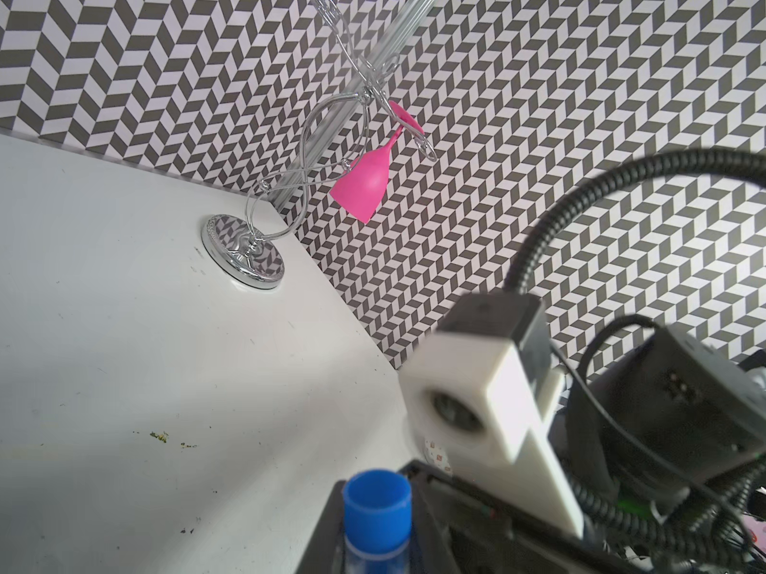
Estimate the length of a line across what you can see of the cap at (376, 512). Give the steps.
Physical size ≈ 1.5 cm
Edge pixels: (344, 512), (410, 512)
Size in the image = 410 − 344 = 66 px
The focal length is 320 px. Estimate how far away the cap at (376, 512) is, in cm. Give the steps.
Depth = focal length × physical size / size in the image = 320 × 1.5 / 66 = 7.3 cm
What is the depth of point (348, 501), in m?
0.072
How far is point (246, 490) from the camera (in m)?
0.333
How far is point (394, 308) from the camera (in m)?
0.768
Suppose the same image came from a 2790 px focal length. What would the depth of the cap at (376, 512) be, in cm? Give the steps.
Depth = focal length × physical size / size in the image = 2790 × 1.5 / 66 = 63.4 cm
